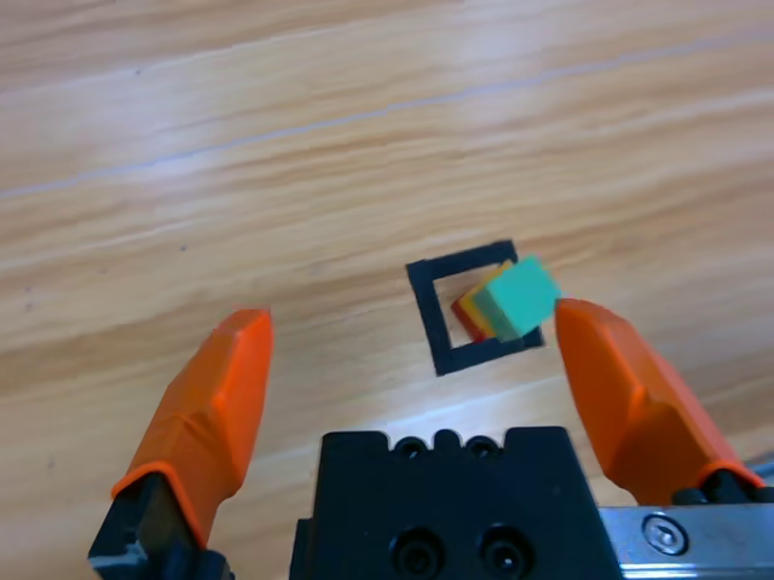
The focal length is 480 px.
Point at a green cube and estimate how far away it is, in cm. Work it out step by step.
Position in the image: (520, 299)
Edges: (489, 320), (550, 279)
Span in pixels = sqrt((550 - 489)^2 + (320 - 279)^2) = 73 px
Real span: about 5.2 cm
Depth = focal length * real span / span in pixels = 480 * 5.2 / 73 = 34.2 cm
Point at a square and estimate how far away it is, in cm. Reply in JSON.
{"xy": [450, 359], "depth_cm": 41.8}
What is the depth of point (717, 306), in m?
0.440
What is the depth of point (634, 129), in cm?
47.2
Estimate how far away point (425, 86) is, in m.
0.469
